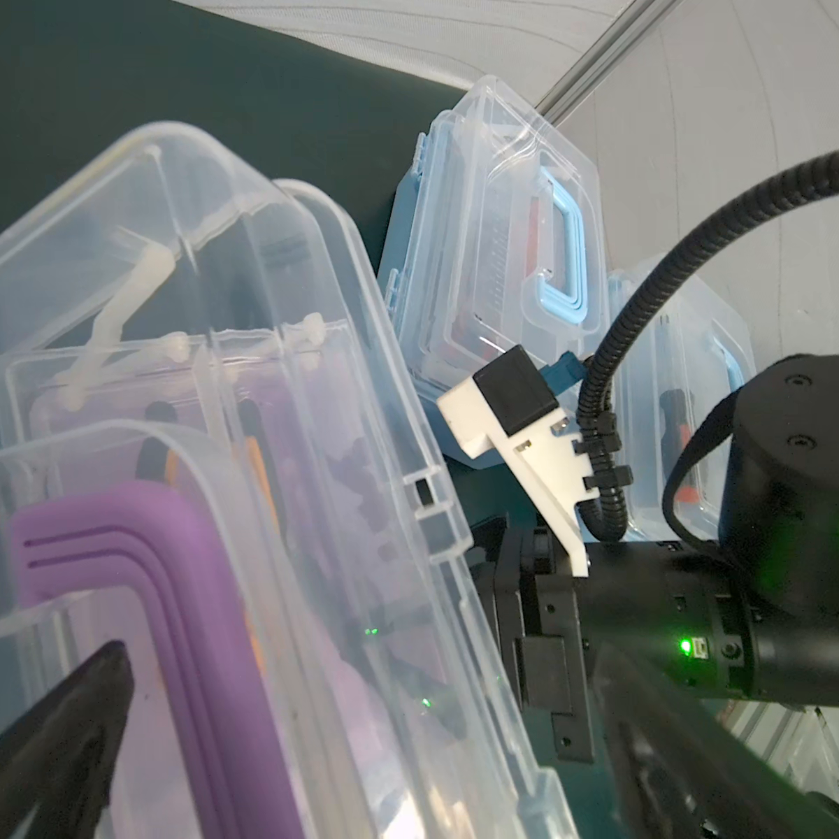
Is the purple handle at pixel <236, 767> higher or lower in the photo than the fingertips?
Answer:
In the photo, the purple handle at pixel <236, 767> appears lower than the fingertips.
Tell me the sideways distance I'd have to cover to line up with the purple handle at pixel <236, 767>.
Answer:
24 mm to the left or so.
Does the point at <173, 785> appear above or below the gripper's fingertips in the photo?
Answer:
The point at <173, 785> appears below the gripper's fingertips in the photo.
